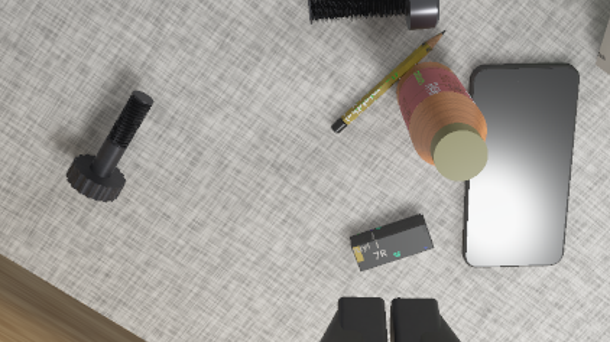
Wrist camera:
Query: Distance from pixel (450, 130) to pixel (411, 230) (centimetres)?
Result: 14.9
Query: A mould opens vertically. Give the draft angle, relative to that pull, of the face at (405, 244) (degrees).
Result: 90
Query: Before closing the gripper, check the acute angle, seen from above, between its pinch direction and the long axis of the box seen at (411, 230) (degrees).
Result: 20
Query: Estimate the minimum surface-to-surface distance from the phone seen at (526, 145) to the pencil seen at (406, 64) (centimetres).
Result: 3.3
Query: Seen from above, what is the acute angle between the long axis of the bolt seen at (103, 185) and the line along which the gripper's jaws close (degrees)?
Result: 58
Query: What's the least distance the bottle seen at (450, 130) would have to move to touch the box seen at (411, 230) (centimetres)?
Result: 6.9
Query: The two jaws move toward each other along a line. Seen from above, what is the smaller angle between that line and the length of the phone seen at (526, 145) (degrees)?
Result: 88
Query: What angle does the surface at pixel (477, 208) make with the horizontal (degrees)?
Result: 0
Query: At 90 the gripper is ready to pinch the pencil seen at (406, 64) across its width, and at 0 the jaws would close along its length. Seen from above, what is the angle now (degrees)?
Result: 44
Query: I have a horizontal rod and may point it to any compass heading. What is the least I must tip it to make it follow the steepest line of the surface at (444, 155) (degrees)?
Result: 0
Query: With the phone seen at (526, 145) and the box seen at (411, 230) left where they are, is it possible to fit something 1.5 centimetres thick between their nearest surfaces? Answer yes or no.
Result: yes
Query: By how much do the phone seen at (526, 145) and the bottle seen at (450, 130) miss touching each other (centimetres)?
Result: 0.6
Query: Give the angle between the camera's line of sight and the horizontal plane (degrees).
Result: 67
